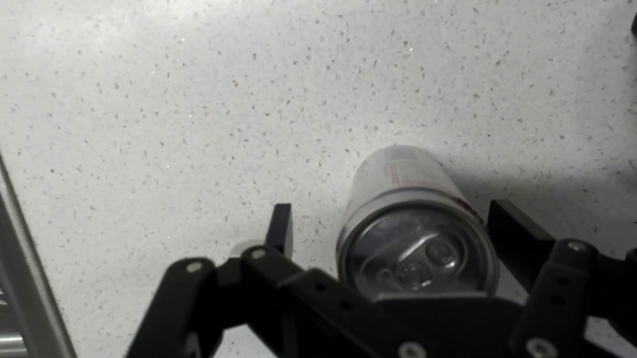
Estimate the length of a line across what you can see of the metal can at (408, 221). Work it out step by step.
Physical size ≈ 5.0 cm
Edge pixels: (343, 224), (479, 218)
Apparent size = √((479 − 343)² + (224 − 218)²) = 136 px
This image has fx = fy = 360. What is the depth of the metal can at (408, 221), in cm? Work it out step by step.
Depth = focal length × physical size / apparent size = 360 × 5.0 / 136 = 13.2 cm
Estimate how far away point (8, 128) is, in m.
0.255
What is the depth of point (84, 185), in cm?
25.7
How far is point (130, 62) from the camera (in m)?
0.230
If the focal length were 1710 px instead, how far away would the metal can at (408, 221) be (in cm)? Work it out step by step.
Depth = focal length × physical size / apparent size = 1710 × 5.0 / 136 = 62.9 cm
